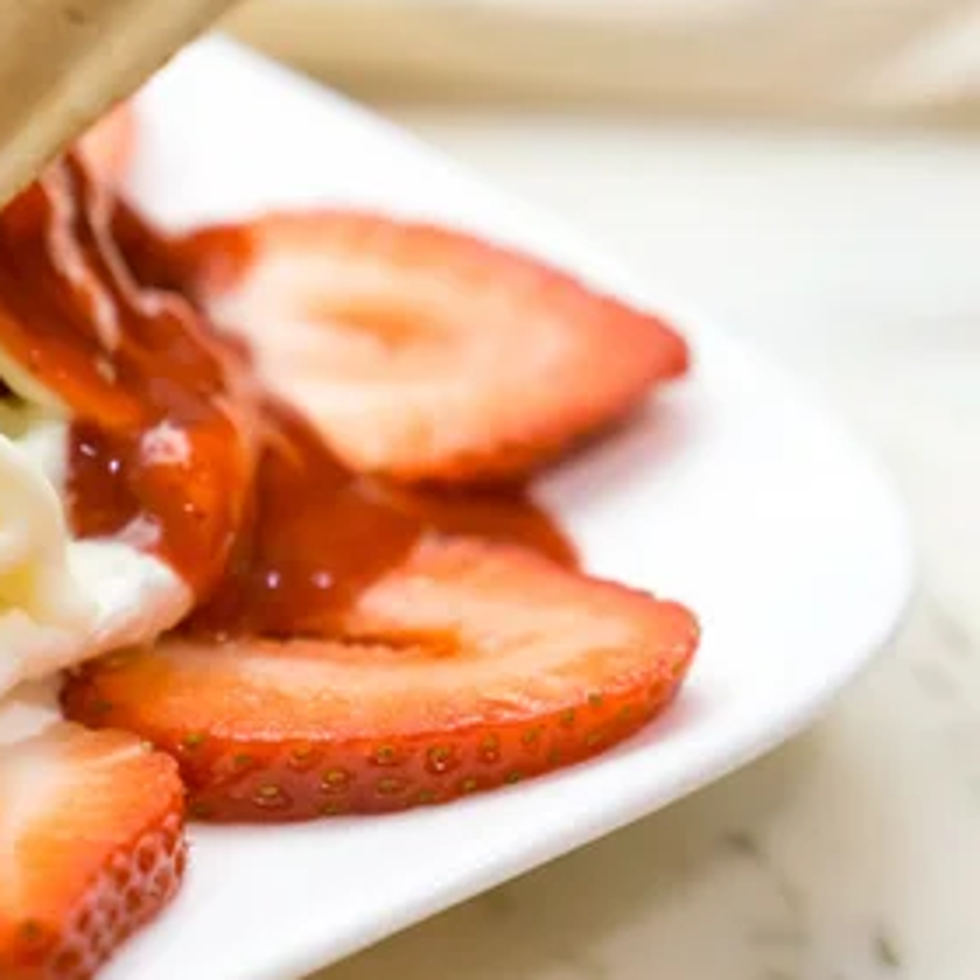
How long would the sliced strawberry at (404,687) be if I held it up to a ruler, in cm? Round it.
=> 4 centimeters end to end.
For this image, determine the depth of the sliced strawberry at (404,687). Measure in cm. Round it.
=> Its depth is about 27 centimeters.
